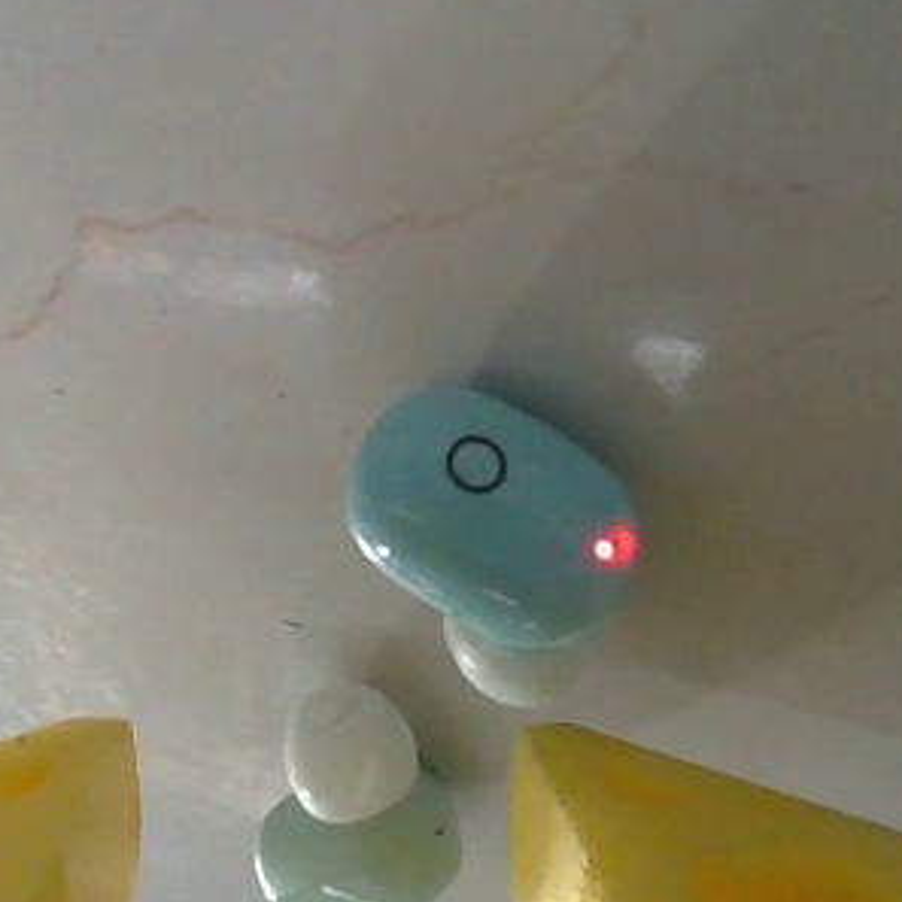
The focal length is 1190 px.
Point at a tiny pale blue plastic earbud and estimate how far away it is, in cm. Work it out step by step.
Pixel: (478, 502)
Opposite edges: (365, 438), (620, 597)
Size in the image = √((620 - 365)² + (597 - 438)²) = 301 px
Actual size ≈ 2.2 cm
Distance from the camera = focal length × actual size / size in the image = 1190 × 2.2 / 301 = 8.7 cm
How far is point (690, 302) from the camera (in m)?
0.08
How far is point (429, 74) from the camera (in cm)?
7.8
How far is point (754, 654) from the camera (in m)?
0.09
